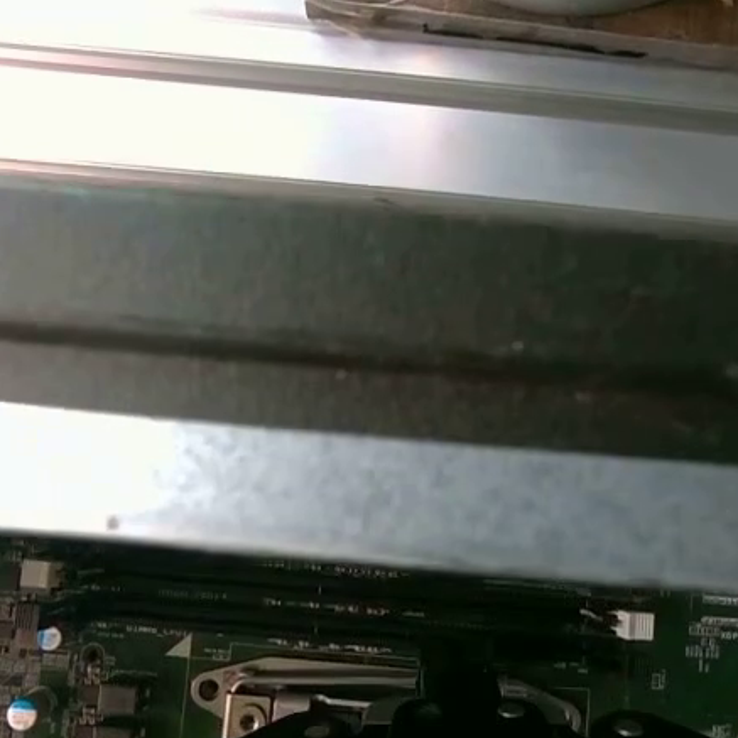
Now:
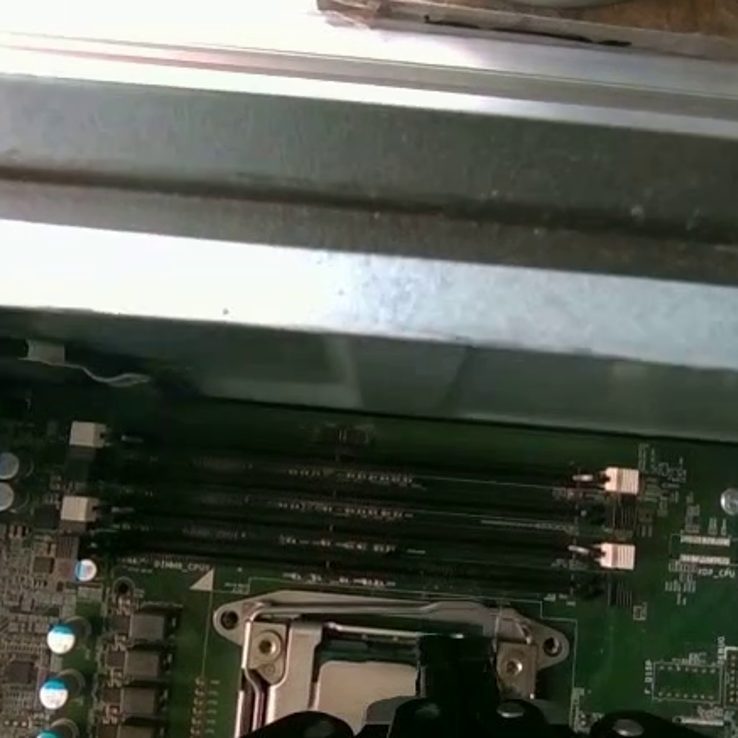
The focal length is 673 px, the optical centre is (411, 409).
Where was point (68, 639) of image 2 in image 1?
[29, 715]
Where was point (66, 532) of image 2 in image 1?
[29, 598]
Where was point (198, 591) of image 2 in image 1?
[174, 658]
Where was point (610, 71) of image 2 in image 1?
[623, 84]
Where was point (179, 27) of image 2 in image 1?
[159, 37]
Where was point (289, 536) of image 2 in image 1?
[274, 597]
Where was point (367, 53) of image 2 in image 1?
[361, 64]
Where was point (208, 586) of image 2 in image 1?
[185, 653]
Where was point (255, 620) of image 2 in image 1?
[237, 692]
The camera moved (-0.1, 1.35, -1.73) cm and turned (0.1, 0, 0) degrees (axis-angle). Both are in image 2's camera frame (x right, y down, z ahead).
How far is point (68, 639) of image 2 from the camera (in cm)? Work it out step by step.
In image 1: (29, 715)
Lens distortion: small
With the camera's turn undone = (29, 715) rotated by (-0.1, 0, 0) degrees = (29, 716)
Shift in y = 716 - 639 = 77 px
Pixels from centre = 716 - 409 = 307 px
Depth = (focal length × move down - pixels from centre × move ahead) / shift = (673 × 1.35 - 307 × (-1.73)) / 77 = (908.55 - (-531.11)) / 77 = 1439.66 / 77 = 18.7 cm
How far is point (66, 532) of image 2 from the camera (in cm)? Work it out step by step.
In image 1: (29, 598)
Lens distortion: small
With the camera's turn undone = (29, 598) rotated by (-0.1, 0, 0) degrees = (29, 599)
Shift in y = 599 - 532 = 67 px
Pixels from centre = 599 - 409 = 190 px
Depth = (focal length × move down - pixels from centre × move ahead) / shift = (673 × 1.35 - 190 × (-1.73)) / 67 = (908.55 - (-328.7)) / 67 = 1237.25 / 67 = 18.5 cm
